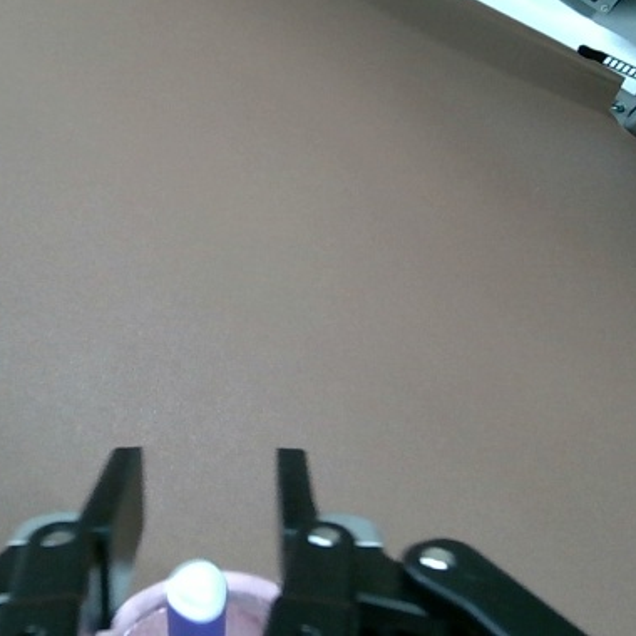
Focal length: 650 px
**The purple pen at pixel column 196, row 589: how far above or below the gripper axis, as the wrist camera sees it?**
0.015 m down

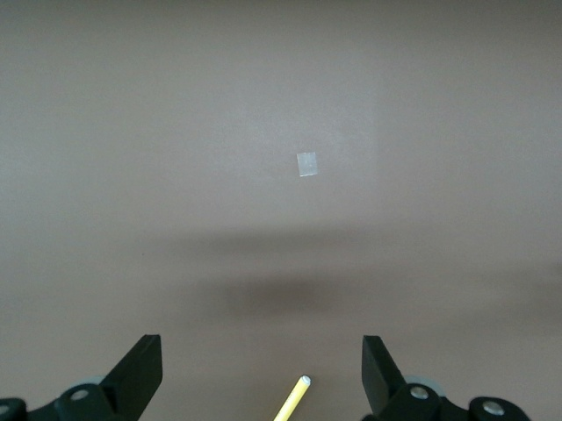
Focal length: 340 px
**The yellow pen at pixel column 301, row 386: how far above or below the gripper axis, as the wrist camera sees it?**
0.201 m down

